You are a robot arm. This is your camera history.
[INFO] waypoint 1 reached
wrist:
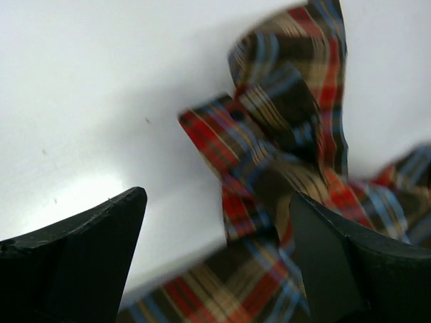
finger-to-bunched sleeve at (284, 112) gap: 12.6 centimeters
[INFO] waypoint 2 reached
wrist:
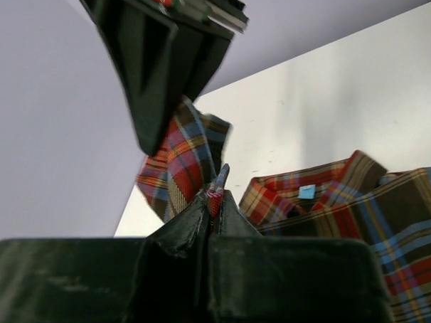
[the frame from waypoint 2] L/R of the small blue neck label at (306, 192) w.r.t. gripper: right
